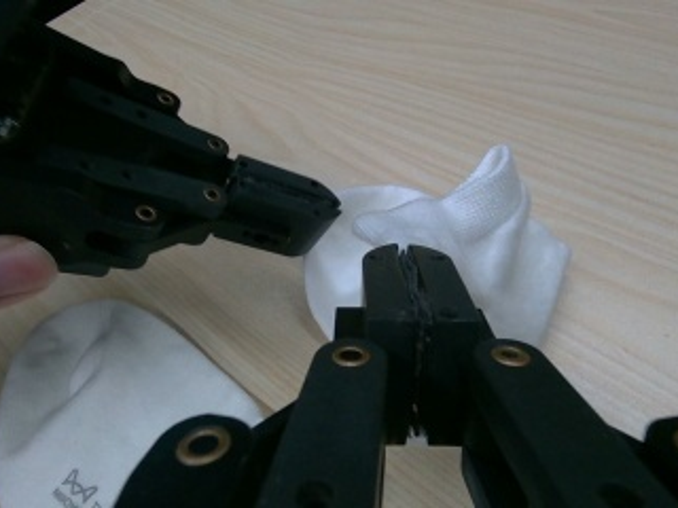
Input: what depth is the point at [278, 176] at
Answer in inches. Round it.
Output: Around 6 inches.
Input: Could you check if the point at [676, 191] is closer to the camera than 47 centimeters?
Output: yes
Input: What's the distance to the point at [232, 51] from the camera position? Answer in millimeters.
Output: Looks like 314 millimeters.
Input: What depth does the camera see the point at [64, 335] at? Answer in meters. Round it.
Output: It's about 0.21 meters away.
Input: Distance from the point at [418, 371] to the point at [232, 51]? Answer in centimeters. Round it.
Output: roughly 30 centimeters
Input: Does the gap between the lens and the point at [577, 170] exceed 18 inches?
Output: no
